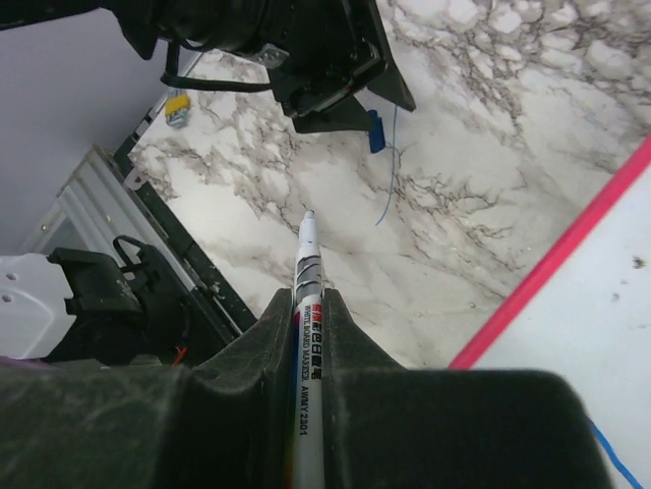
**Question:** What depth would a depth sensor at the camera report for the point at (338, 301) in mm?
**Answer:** 130

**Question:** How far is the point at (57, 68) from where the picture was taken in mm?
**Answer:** 457

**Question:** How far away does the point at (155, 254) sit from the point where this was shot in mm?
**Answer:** 459

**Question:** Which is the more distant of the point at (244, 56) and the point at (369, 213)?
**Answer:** point at (369, 213)

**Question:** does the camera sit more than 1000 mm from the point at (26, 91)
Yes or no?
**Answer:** No.

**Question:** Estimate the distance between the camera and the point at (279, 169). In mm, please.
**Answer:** 420

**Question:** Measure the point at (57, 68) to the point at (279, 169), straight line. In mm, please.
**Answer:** 293

